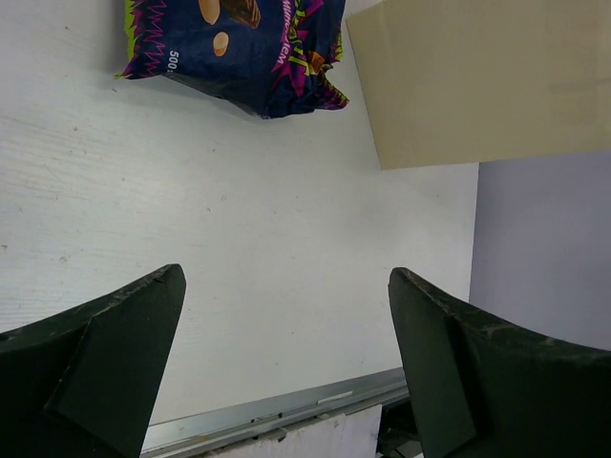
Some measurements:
What's the z-distance of the spot at pixel (48, 377) from the camera in meters? Format: JSON
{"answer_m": 0.072}
How far into the scene is the spot at pixel (566, 145), counting from the camera in meters? Format: JSON
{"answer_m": 0.386}
quick check: the spot at pixel (101, 188) or the spot at pixel (588, 32) closer to cam? Format: JSON
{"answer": "spot at pixel (101, 188)"}
how far away is the spot at pixel (72, 158) from the camera in this shot
(Unit: meters) Format: JSON
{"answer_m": 0.265}
Not the pixel distance, the real one: how far is the spot at pixel (255, 184) from the spot at pixel (113, 132) in meters? Format: JSON
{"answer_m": 0.142}
does the spot at pixel (113, 132) sit closer to the lens than the spot at pixel (255, 184) does
Format: JSON
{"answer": true}
